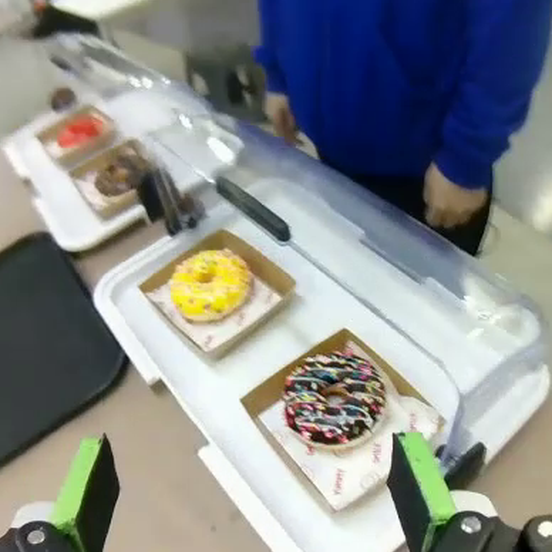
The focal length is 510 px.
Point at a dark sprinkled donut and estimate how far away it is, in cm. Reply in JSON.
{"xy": [333, 397], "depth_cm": 44.5}
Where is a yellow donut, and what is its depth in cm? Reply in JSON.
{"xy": [214, 283], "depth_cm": 55.7}
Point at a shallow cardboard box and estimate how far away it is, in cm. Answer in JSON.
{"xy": [263, 269], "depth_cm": 57.8}
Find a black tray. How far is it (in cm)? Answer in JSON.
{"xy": [20, 350], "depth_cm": 58.8}
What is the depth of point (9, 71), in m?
3.422
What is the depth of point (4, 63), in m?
3.540
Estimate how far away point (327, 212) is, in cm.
41.4
